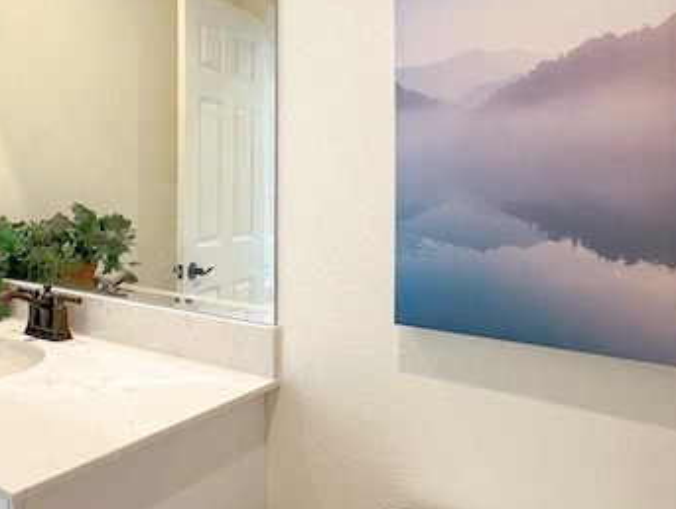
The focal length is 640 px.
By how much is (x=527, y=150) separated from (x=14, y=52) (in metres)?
1.45

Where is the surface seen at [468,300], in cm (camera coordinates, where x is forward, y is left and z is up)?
(110, -21, -7)

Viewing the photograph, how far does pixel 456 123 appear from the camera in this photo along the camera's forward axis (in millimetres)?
1079

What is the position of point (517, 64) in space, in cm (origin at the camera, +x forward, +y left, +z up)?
(102, -28, 30)

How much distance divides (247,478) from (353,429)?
0.25 meters

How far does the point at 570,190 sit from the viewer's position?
101cm

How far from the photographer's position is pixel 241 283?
1.37 metres

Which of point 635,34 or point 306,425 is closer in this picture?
point 635,34

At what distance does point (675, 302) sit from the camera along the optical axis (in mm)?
963

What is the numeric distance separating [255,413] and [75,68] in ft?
3.32

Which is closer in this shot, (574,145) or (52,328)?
(574,145)

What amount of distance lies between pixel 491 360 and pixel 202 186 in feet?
2.31

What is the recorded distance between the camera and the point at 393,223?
1.18m

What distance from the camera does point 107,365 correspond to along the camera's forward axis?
53.6 inches

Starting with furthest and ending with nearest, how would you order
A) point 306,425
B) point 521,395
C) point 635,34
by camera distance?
point 306,425 → point 521,395 → point 635,34

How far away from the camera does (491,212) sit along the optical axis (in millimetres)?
1069

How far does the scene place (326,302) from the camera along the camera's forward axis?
1274 millimetres

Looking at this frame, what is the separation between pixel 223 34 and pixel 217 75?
0.09m

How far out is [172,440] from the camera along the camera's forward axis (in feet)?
3.70

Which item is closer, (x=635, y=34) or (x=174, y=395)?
(x=635, y=34)

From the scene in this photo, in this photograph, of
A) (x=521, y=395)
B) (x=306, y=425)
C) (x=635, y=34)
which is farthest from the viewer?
(x=306, y=425)

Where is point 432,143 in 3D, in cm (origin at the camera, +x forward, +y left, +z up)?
(110, -16, 19)

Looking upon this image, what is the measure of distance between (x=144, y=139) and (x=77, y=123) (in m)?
0.27
